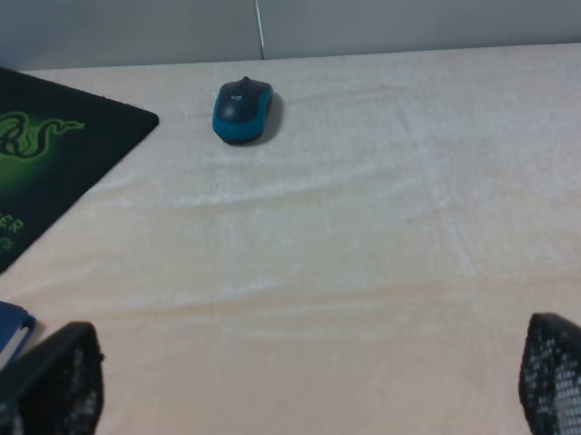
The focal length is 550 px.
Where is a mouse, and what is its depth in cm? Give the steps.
Location: (241, 109)
Edges: (215, 103), (266, 118)
Apparent size = √((266 - 215)² + (118 - 103)²) = 53 px
Actual size ≈ 5.3 cm
Depth = focal length · actual size / apparent size = 550 · 5.3 / 53 = 55.0 cm
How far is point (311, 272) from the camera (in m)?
0.45
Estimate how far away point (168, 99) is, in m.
0.63
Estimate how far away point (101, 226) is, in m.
0.50
